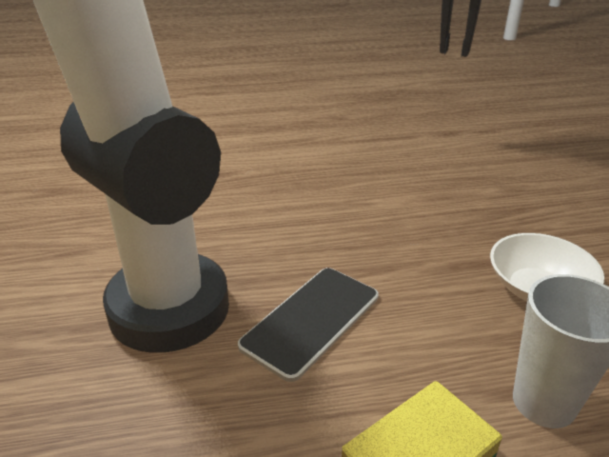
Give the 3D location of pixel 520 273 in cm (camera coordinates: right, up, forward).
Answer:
(23.6, -4.9, 61.6)

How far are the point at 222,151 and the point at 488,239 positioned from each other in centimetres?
41.2

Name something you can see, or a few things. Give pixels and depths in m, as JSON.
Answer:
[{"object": "phone", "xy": [307, 324], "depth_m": 0.547}]

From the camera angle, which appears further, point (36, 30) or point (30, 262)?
point (36, 30)

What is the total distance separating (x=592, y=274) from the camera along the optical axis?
583 mm

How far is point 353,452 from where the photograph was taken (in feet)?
1.357

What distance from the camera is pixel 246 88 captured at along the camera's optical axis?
1.074 metres

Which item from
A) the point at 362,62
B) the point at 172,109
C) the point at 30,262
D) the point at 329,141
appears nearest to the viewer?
the point at 172,109

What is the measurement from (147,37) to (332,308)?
30.4 cm

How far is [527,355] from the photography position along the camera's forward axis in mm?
438

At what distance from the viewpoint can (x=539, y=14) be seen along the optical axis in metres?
1.505

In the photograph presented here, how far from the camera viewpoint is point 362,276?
2.029 ft

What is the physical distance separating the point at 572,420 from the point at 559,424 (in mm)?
12

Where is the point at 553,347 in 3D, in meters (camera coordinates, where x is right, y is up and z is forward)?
(0.180, -0.086, 0.408)

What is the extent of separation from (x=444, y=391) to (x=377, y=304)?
5.53 inches

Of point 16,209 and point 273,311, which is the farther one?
point 16,209

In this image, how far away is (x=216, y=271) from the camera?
1.870ft

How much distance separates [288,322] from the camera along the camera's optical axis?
0.549 m
